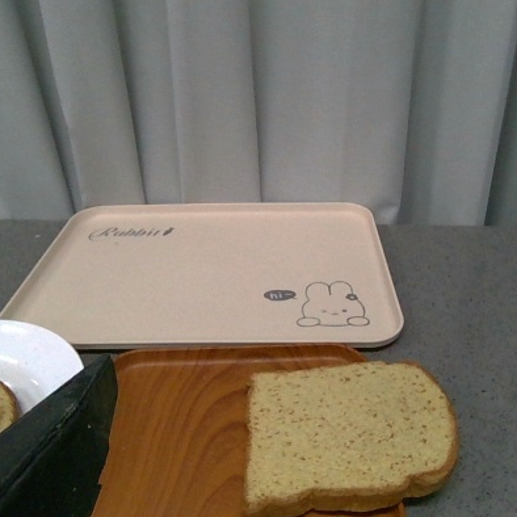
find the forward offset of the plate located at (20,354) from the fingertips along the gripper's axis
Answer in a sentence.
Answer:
Measured along the approach axis, the fingertips are short of the plate located at (20,354) by 253 mm.
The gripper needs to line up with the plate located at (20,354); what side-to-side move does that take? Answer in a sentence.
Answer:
Compared with the fingertips, the plate located at (20,354) sits off to the side by 223 mm to the left.
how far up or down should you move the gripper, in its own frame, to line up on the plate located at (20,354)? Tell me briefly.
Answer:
Move 222 mm down.
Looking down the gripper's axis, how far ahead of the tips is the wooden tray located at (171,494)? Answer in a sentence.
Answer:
Along the gripper's pointing direction, the wooden tray located at (171,494) lies ahead of the fingertips by 140 mm.
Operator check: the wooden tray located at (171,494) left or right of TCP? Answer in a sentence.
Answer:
To reach the wooden tray located at (171,494), the hand has to go left.
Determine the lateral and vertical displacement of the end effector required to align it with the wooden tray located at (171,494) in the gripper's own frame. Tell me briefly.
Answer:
You'd move 79 mm to the left and 241 mm down.
